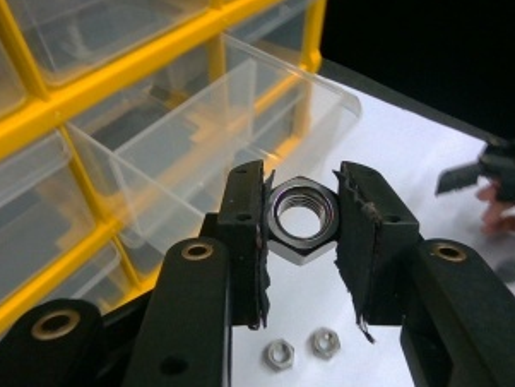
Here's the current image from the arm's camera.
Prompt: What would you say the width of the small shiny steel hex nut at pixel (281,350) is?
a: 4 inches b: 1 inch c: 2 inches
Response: b

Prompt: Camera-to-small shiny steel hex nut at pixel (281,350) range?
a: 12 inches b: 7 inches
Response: a

